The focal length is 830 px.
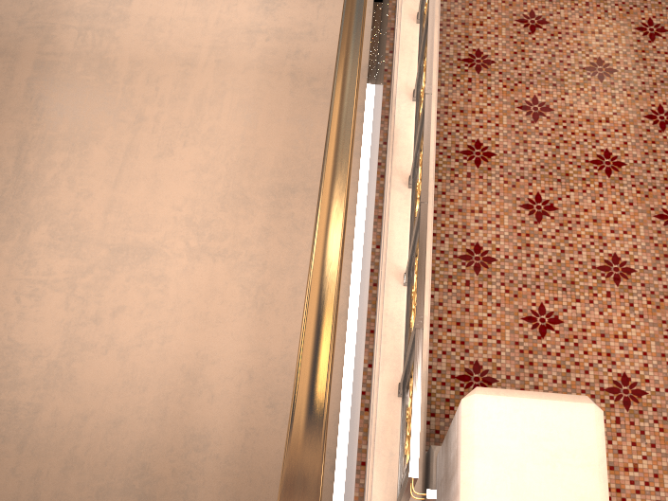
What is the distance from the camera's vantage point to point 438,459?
2.70 metres

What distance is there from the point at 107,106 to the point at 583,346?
565 centimetres

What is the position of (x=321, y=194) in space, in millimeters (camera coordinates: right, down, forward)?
(-45, -199, 3055)

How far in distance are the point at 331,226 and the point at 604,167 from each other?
1.45m

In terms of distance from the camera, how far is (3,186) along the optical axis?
7.24 metres

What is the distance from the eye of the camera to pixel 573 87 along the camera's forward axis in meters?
3.95

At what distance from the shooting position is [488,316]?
332cm

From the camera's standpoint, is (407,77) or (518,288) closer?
(518,288)

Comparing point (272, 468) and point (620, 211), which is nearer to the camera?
point (620, 211)

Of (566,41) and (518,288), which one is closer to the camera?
(518,288)

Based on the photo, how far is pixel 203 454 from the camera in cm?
603

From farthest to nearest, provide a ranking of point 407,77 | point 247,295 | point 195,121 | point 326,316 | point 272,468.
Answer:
1. point 195,121
2. point 247,295
3. point 272,468
4. point 407,77
5. point 326,316

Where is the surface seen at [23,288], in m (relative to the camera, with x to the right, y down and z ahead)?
(-2.52, 0.31, 6.72)

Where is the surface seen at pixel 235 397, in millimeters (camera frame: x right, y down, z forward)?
(-750, 1117, 6267)

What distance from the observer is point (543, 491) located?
2.14 meters

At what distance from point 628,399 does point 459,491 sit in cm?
125

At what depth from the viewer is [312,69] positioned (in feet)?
26.3

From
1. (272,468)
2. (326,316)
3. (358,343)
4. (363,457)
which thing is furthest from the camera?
(272,468)

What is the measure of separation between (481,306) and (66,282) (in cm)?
439

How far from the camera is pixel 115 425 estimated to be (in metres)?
6.13

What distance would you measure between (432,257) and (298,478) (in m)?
1.48

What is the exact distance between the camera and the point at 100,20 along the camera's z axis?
828 centimetres

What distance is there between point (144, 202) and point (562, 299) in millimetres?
4625
